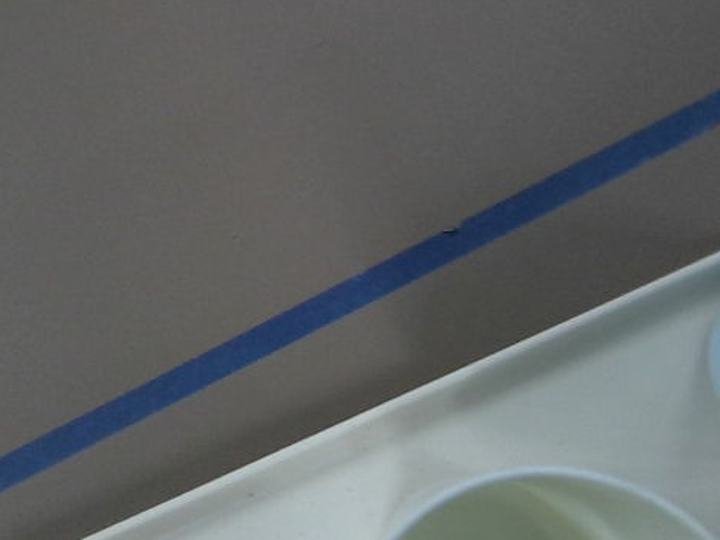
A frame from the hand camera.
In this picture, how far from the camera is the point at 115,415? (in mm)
I'd say 219 mm.

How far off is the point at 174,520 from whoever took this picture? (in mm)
It's 208 mm away.

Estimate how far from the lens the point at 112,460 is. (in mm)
216 mm.

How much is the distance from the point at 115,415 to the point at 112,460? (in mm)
Around 14 mm.

